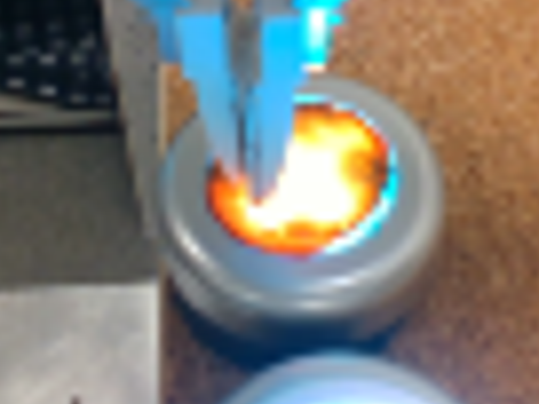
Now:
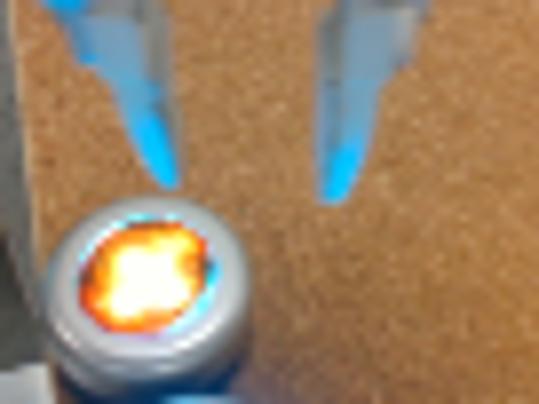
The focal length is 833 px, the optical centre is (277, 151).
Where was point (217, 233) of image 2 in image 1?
[405, 134]
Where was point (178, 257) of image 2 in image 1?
[345, 157]
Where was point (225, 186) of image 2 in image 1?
[407, 85]
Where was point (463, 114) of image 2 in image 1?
out of view
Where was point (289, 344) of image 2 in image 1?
[477, 304]
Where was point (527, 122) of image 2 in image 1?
out of view
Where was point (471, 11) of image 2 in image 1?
out of view
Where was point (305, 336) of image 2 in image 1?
[500, 297]
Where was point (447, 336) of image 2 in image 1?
out of view
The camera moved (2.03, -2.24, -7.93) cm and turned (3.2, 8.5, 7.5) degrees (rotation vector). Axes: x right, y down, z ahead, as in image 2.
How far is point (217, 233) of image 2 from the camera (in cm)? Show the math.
In image 1: (405, 134)
Lens distortion: small
Corrected for the turn = (405, 134) rotated by (-3.2, -8.5, -7.5) degrees = (281, 172)
Disparity in x = 281 - 217 = 64 px
Pixels from centre = 281 - 277 = 4 px
Depth = (focal length · move right - pixels from centre · move ahead) / disparity = (833 · 2.03 - 4 · (-7.93)) / 64 = (1690.99 - (-31.72)) / 64 = 1722.71 / 64 = 26.9 cm
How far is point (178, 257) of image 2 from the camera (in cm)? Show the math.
In image 1: (345, 157)
Lens distortion: small
Corrected for the turn = (345, 157) rotated by (-3.2, -8.5, -7.5) degrees = (225, 203)
Disparity in y = 203 - 257 = -54 px
Pixels from centre = 203 - 151 = 52 px
Depth = (focal length · move down - pixels from centre · move ahead) / disparity = (833 · (-2.24) - 52 · (-7.93)) / (-54) = (-1865.92 - (-412.36)) / (-54) = -1453.56 / (-54) = 26.9 cm
